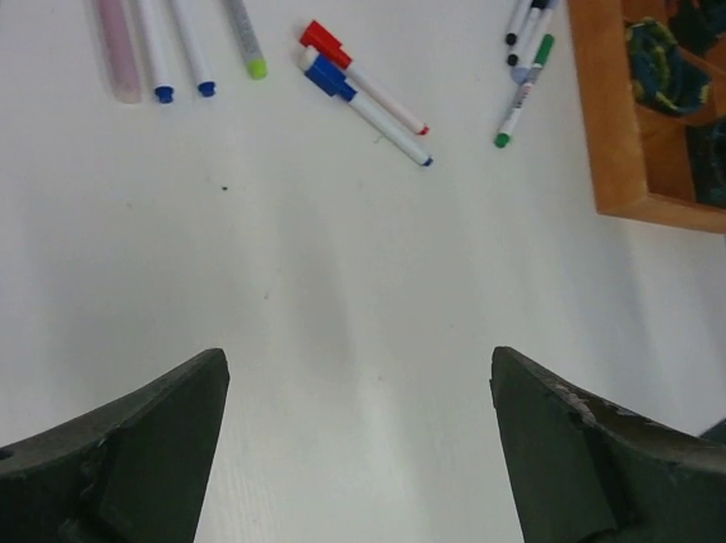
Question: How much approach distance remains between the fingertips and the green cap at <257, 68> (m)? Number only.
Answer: 0.203

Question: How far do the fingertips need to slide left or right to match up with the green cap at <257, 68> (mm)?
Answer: left 58

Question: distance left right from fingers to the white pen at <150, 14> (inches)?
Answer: left 4.3

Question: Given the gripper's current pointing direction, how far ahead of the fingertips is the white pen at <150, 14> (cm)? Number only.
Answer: 19.6

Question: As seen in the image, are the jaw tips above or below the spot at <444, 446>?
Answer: above

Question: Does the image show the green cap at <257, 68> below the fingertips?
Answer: no

